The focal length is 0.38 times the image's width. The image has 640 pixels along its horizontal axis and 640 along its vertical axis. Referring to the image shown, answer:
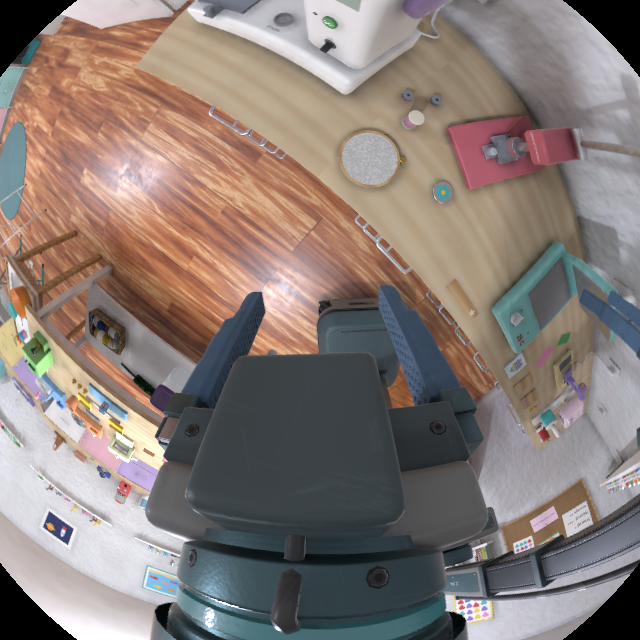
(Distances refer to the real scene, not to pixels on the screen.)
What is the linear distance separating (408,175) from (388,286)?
34.2 centimetres

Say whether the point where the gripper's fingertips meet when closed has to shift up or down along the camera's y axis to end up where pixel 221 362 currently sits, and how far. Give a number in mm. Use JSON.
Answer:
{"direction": "down", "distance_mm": 34}

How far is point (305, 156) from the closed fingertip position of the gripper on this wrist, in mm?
334

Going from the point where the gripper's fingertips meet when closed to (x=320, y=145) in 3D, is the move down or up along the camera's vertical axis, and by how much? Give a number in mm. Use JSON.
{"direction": "up", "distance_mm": 291}

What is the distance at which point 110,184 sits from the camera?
38.10 inches

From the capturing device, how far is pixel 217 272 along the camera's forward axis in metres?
1.309

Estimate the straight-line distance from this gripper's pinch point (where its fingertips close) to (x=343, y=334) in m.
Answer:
1.042

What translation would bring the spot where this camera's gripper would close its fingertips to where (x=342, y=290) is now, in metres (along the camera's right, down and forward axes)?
(0.127, -0.152, 1.191)

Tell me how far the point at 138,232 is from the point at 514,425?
10.232 feet

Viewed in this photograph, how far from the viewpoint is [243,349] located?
12.4cm

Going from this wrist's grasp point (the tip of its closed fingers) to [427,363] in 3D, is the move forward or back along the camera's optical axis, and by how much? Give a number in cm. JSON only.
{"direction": "back", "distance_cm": 7.8}

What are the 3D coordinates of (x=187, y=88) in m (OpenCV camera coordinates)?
(-0.260, -0.454, 0.265)

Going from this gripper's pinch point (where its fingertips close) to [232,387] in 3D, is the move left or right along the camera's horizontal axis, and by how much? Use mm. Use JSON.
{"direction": "left", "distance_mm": 17}

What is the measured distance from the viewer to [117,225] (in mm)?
1117

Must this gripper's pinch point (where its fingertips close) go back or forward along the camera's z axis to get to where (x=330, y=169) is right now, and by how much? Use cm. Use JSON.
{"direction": "forward", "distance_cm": 20.3}

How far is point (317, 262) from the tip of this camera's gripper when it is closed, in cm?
114.8

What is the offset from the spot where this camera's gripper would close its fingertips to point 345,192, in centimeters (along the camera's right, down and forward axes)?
(4.5, -21.4, 22.5)

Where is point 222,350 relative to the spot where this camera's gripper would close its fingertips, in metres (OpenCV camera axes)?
(-0.046, 0.029, -0.061)

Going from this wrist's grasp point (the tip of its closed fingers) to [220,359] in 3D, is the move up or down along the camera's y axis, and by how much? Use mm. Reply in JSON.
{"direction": "down", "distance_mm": 33}

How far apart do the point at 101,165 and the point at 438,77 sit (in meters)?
1.867
